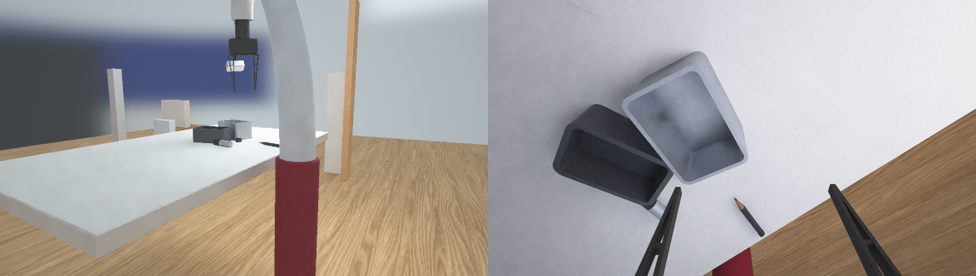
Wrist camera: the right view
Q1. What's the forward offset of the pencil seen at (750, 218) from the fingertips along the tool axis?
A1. 14.1 centimetres from the fingertips.

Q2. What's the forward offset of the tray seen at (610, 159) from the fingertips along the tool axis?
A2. 14.3 centimetres from the fingertips.

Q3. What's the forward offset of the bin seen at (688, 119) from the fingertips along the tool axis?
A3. 14.9 centimetres from the fingertips.

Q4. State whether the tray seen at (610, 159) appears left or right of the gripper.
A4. From what I can see, left.

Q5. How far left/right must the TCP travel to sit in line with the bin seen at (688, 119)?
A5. It comes to 5.9 centimetres left.

